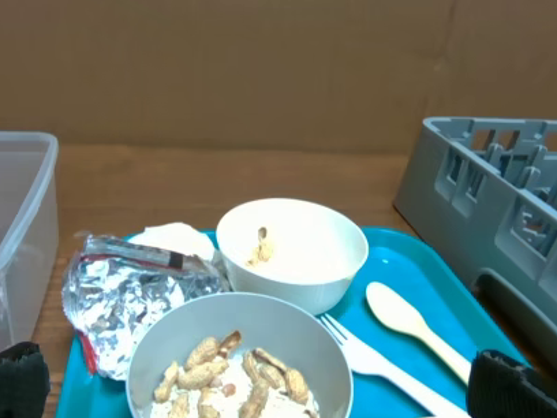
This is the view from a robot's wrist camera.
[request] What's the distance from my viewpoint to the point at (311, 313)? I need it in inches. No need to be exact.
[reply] roughly 13 inches
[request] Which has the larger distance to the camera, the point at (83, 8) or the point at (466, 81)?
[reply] the point at (466, 81)
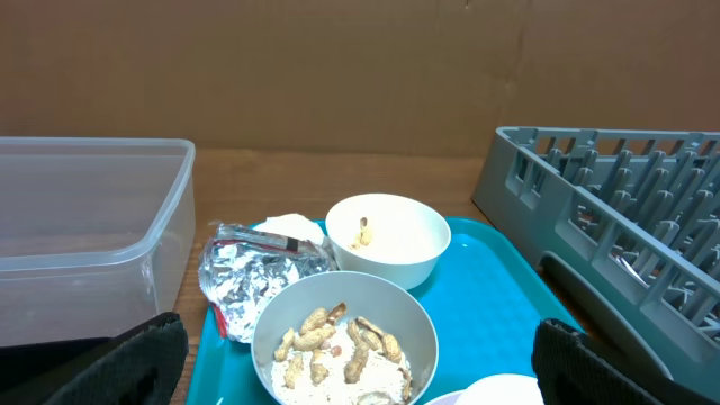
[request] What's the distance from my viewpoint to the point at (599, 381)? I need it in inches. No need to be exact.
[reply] roughly 3 inches
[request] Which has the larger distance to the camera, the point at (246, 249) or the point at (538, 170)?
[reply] the point at (538, 170)
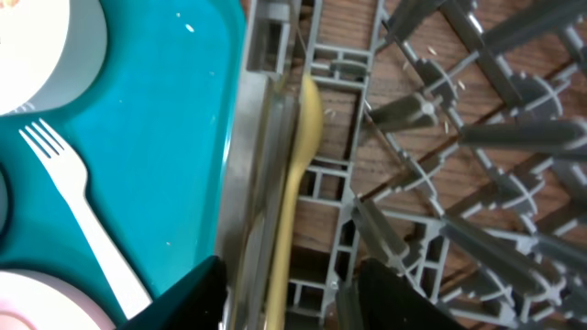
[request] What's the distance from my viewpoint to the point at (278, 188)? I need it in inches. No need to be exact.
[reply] roughly 6 inches
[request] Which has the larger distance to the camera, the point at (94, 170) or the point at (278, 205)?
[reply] the point at (94, 170)
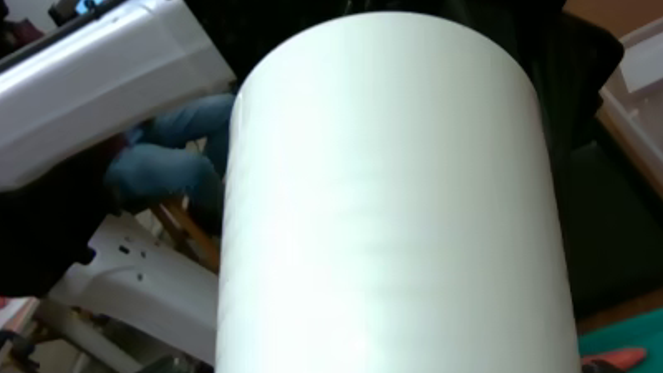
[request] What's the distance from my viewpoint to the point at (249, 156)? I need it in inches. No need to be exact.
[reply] roughly 4 inches
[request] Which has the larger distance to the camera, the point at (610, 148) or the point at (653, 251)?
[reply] the point at (610, 148)
